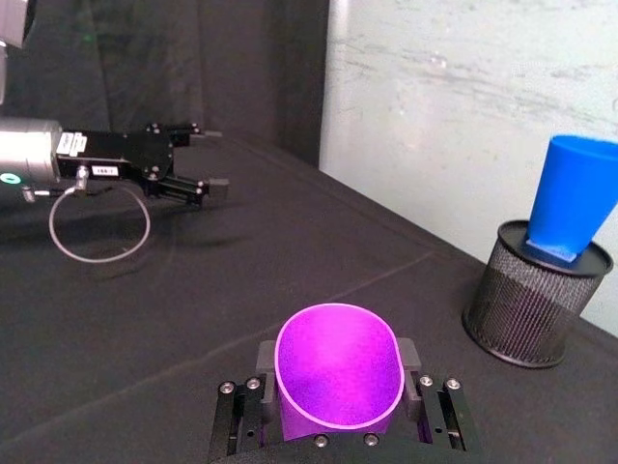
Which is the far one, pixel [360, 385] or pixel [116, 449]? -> Pixel [116, 449] is further away.
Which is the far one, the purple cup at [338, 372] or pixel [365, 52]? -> Pixel [365, 52] is further away.
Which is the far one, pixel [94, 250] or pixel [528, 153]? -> Pixel [528, 153] is further away.
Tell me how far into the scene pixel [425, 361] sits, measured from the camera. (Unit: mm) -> Depth: 319mm.
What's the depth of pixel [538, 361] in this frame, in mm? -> Maybe 316mm.
